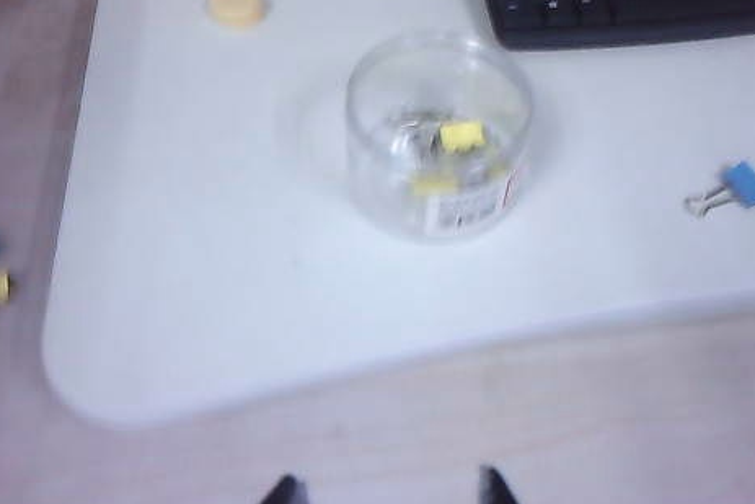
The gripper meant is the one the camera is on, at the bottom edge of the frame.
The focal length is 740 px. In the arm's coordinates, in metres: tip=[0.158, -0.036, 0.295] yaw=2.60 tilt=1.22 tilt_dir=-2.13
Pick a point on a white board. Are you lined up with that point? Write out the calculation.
White board: pixel (260, 325)
Spot straight below the gripper: below the image
Gap right in the image ≈ -0.077 m
Gap up in the image ≈ 0.155 m
Image right, in the arm's axes = (cos(yaw), sin(yaw)) = (cos(2.60), sin(2.60)) = (-0.857, 0.516)
Image up, in the arm's axes = (-sin(yaw), cos(yaw)) = (-0.516, -0.857)
Move = gap right × image right + gap up × image up = -0.077 × (-0.857, 0.516) + 0.155 × (-0.516, -0.857) = (-0.014, -0.173) m
Goal = tip + move = (0.158, -0.036) + (-0.014, -0.173) = (0.144, -0.209) m
Distance to move = √((-0.014)² + (-0.173)²) = 0.174 m
Lined up (within 0.02 m)? 0.174 ≥ 0.02, so no
